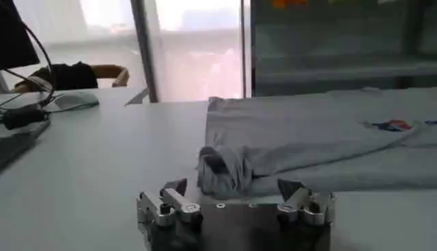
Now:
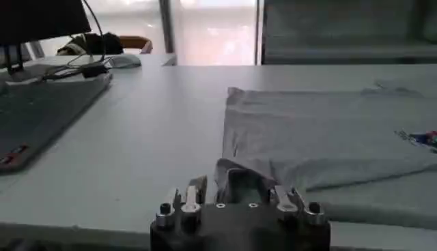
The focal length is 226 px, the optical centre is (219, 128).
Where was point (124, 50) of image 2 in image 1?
[97, 81]
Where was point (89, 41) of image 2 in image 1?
[57, 72]
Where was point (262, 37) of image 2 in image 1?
[251, 60]
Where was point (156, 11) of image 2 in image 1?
[133, 38]
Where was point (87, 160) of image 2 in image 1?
out of view
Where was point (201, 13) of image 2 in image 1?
[182, 38]
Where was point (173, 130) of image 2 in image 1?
out of view
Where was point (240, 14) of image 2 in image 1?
[225, 37]
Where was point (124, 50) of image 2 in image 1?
[98, 80]
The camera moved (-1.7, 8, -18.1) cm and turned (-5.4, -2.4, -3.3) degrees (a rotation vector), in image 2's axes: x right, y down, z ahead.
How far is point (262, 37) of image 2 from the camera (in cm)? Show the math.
Match in image 1: (251, 60)
Lens distortion: small
Corrected for the turn = (251, 60) rotated by (5.4, 2.4, 3.3) degrees = (267, 38)
Shift in x = 267 - 262 = 5 px, too small to triangulate
Estimated depth ~ 105.6 cm
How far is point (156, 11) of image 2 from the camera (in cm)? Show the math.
Match in image 1: (133, 38)
Lens distortion: small
Corrected for the turn = (133, 38) rotated by (5.4, 2.4, 3.3) degrees = (146, 9)
Shift in x = 146 - 156 = -10 px
Pixels from centre = 146 - 219 = -73 px
Depth = (focal length * move right - pixels from centre * move ahead) / shift = (226 * (-1.7) - (-73) * (-18.1)) / (-10) = (-384.2 - 1321.3) / (-10) = -1705.5 / (-10) = 170.6 cm
